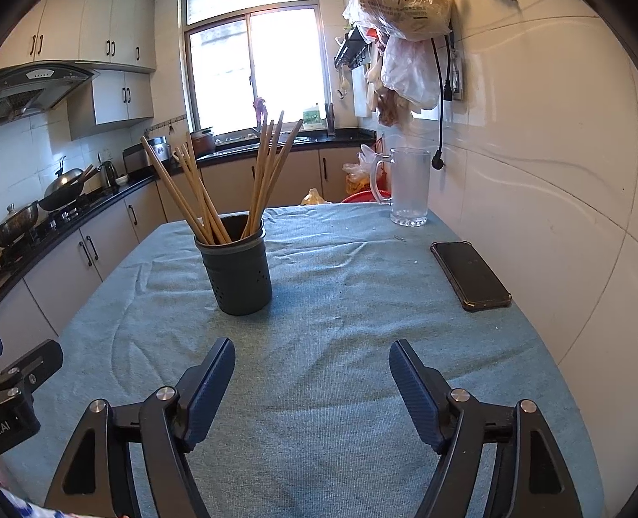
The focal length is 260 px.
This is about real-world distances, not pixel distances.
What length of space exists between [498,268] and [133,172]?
1.95m

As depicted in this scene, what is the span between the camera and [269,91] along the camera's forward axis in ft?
5.57

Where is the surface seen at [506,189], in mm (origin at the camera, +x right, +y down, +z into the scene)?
(370, -144, 396)

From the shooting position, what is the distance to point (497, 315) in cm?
25.9

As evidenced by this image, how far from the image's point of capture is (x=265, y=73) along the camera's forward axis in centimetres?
161.9

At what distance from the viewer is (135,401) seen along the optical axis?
0.18m

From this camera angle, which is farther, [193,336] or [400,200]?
[400,200]

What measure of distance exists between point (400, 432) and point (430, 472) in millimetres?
44

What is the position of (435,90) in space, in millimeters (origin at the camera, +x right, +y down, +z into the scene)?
(316, -458, 532)

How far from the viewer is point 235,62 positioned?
1.56 meters

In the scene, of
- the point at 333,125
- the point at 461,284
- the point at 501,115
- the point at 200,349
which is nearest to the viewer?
the point at 200,349

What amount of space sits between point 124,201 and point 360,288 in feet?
4.61

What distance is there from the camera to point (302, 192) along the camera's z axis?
1.51 m

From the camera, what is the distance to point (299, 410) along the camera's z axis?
0.19m

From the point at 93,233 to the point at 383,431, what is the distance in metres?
1.33

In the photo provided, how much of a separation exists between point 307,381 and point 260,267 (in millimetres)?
136

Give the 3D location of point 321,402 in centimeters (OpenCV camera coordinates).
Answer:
(0.3, 12.2, 19.4)

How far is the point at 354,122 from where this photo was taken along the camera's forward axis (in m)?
1.73

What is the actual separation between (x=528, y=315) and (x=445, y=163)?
467 millimetres

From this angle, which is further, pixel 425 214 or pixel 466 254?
pixel 425 214

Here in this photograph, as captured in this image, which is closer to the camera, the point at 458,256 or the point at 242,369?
the point at 242,369

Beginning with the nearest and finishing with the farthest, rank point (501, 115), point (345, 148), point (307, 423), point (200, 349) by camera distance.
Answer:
1. point (307, 423)
2. point (200, 349)
3. point (501, 115)
4. point (345, 148)

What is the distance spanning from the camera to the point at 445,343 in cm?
23.6
